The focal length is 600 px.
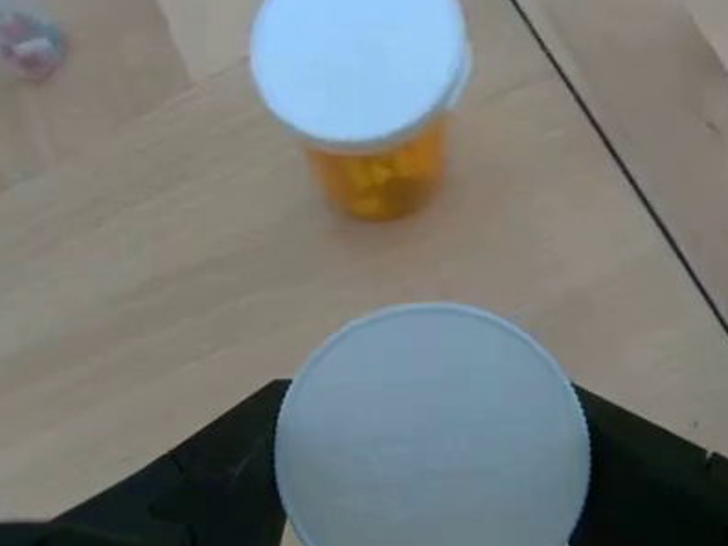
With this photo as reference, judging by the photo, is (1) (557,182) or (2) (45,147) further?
(2) (45,147)

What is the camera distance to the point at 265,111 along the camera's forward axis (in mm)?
198

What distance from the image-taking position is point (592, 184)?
18.0 cm

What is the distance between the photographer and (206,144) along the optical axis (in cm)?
19.7

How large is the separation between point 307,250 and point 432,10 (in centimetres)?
8.4

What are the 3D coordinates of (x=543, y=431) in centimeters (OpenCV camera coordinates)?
(2.6, 2.3, 8.5)

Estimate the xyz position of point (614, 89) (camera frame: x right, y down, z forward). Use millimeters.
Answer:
(97, -71, 235)

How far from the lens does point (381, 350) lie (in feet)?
0.29

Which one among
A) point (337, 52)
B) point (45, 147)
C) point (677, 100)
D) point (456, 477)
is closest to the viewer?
point (456, 477)

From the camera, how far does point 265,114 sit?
0.648 feet

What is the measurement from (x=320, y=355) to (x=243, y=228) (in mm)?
108

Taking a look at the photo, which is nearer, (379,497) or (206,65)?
(379,497)

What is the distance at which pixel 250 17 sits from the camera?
25.8 centimetres

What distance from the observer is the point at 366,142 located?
0.12 metres

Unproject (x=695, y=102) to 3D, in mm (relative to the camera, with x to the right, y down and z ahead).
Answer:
(127, -65, 230)

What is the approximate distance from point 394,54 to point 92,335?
0.13m

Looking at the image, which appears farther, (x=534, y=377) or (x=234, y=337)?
(x=234, y=337)

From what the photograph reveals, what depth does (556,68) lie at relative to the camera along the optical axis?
0.622 feet

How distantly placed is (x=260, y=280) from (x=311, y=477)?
107mm

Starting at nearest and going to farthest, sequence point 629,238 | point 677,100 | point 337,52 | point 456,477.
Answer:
1. point 456,477
2. point 337,52
3. point 629,238
4. point 677,100

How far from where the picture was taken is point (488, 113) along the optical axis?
189 millimetres

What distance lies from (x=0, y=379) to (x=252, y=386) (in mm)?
84

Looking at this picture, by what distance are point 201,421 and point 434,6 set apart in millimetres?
130
